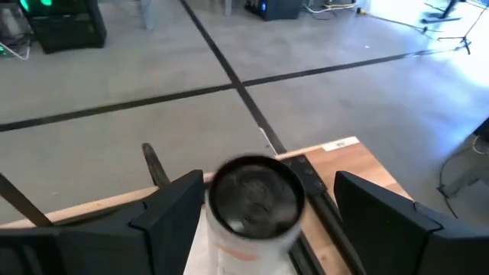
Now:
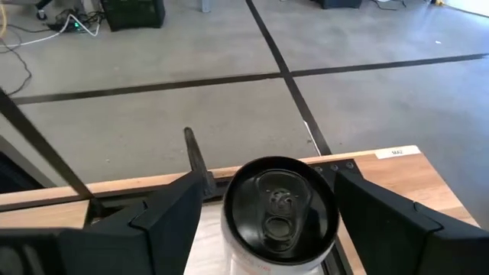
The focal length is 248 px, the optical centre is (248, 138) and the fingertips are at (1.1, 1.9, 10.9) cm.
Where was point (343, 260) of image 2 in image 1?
[306, 245]
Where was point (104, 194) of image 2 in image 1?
[64, 221]
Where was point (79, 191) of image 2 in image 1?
[36, 222]
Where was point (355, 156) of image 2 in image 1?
[306, 152]
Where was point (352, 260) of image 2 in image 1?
[314, 242]
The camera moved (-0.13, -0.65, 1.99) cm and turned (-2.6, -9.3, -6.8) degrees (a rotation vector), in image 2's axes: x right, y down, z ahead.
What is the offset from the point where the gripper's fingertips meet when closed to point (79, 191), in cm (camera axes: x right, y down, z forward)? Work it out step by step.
Match in image 1: (36, 222)
Lens distortion: small
Corrected for the turn = (36, 222) rotated by (2.6, 9.3, 6.8) degrees = (93, 181)
Parallax in x = 93 - 79 = 14 px
Pixels from centre = 93 - 248 = -155 px
Depth = (focal length * move right - pixels from centre * move ahead) / parallax = (248 * (-0.13) - (-155) * 1.99) / 14 = (-32.24 - (-308.45)) / 14 = 276.21 / 14 = 19.7 cm
Right of the camera = (x - centre x) * depth / focal length = (79 - 248) * 19.7 / 248 = -13.4 cm
Down from the camera = (y - centre y) * depth / focal length = (191 - 138) * 19.7 / 248 = 4.2 cm
From the fingertips = (right, down, depth) - fingertips = (-13.4, 4.2, 19.7) - (1.1, 1.9, 10.9) = (-14.5, 2.3, 8.8) cm
Between the fingers? no
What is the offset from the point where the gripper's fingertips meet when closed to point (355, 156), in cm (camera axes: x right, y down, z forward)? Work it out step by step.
Match in image 1: (306, 152)
Lens distortion: small
Corrected for the turn = (306, 152) rotated by (2.6, 9.3, 6.8) degrees = (349, 151)
Parallax in x = 349 - 355 = -6 px, too small to triangulate
Estimated depth ≈ 31.7 cm
Right of the camera = (x - centre x) * depth / focal length = (355 - 248) * 31.7 / 248 = 13.7 cm
Down from the camera = (y - centre y) * depth / focal length = (156 - 138) * 31.7 / 248 = 2.3 cm
From the fingertips = (right, down, depth) - fingertips = (13.7, 2.3, 31.7) - (1.1, 1.9, 10.9) = (12.6, 0.4, 20.8) cm
Between the fingers? no
